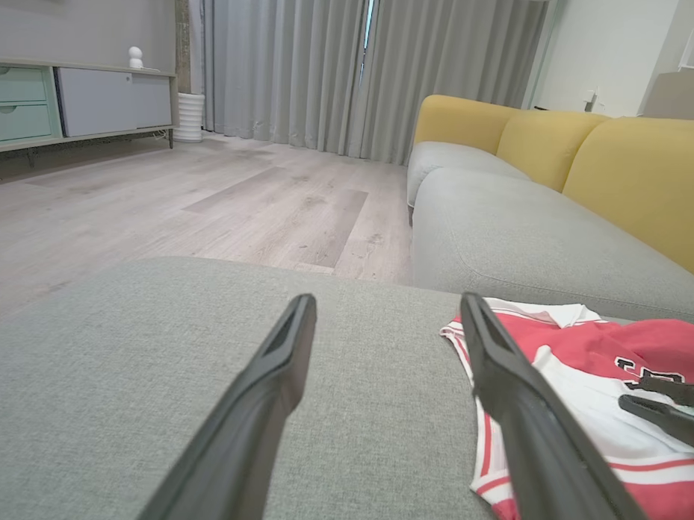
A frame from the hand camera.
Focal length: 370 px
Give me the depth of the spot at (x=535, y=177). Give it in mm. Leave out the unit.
1752
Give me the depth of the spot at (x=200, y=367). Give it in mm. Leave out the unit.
262
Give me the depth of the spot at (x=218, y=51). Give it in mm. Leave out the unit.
3449
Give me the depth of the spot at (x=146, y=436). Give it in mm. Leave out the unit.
209
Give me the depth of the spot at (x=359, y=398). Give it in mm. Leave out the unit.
242
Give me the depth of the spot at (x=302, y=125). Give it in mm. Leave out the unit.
3599
